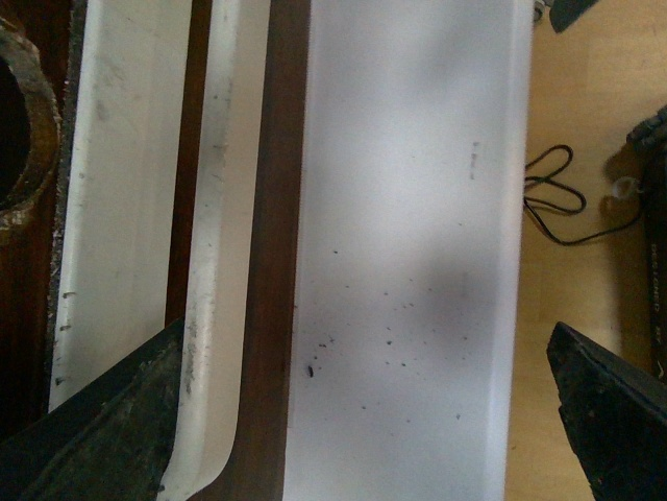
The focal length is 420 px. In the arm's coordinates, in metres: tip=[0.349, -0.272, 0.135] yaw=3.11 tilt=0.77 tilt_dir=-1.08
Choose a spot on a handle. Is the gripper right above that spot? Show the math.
Handle: pixel (218, 262)
Going straight down, the gripper lands at: (457, 321)
Error right in the image ≈ -0.024 m
Error up in the image ≈ 0.014 m
Image right, in the arm's axes = (cos(yaw), sin(yaw)) = (cos(3.11), sin(3.11)) = (-1.000, 0.032)
Image up, in the arm's axes = (-sin(yaw), cos(yaw)) = (-0.032, -1.000)
Move = error right × image right + error up × image up = -0.024 × (-1.000, 0.032) + 0.014 × (-0.032, -1.000) = (0.024, -0.015) m
Goal = tip + move = (0.349, -0.272) + (0.024, -0.015) = (0.373, -0.287) m
Distance to move = √(0.024² + (-0.015)²) = 0.028 m
Lined up (within 0.02 m)? 0.028 ≥ 0.02, so no
